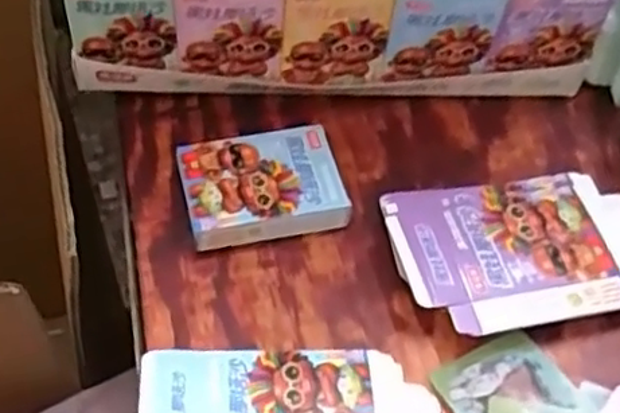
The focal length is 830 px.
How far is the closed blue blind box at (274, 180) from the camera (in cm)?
50.2
